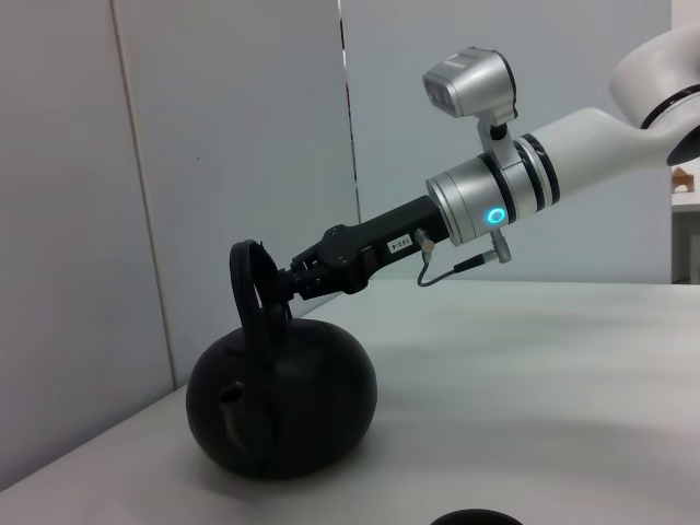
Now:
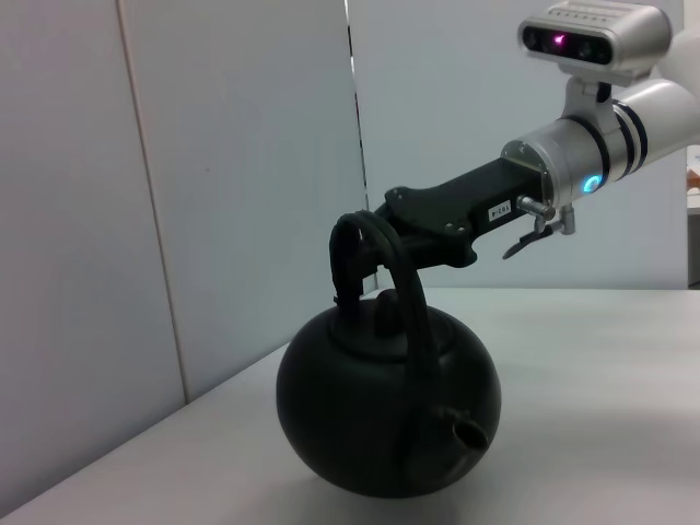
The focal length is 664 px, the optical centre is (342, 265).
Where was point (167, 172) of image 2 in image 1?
[158, 162]
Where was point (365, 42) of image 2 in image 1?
[357, 36]
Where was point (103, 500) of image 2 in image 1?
[91, 484]
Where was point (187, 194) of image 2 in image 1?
[177, 184]
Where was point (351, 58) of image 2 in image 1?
[343, 52]
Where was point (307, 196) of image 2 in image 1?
[298, 188]
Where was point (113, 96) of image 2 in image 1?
[104, 87]
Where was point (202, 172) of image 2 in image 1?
[193, 163]
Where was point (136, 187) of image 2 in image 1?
[126, 177]
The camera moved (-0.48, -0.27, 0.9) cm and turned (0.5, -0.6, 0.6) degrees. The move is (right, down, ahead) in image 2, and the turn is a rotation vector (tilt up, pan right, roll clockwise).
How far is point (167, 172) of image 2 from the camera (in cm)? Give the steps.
Match in image 1: (158, 162)
Lens distortion: small
Corrected for the turn = (158, 162) rotated by (-0.5, 0.6, -0.6) degrees = (165, 170)
Disparity in x = 165 - 167 = -2 px, too small to triangulate
Depth by eye ≈ 59.3 cm
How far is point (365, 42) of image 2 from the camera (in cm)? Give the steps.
Match in image 1: (357, 36)
Lens distortion: small
Corrected for the turn = (357, 36) rotated by (-0.5, 0.6, -0.6) degrees = (362, 42)
Disparity in x = 362 - 365 = -3 px, too small to triangulate
Depth by eye ≈ 86.9 cm
